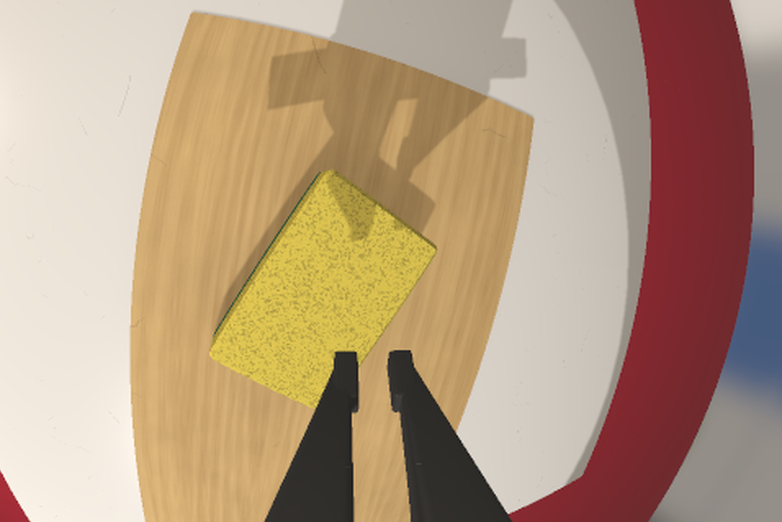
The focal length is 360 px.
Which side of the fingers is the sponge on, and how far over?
20 millimetres left

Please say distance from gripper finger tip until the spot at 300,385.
62 millimetres

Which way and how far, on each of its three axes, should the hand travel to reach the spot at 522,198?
105 millimetres right; 12 millimetres up; 115 millimetres forward

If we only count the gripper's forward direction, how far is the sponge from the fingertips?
44 millimetres

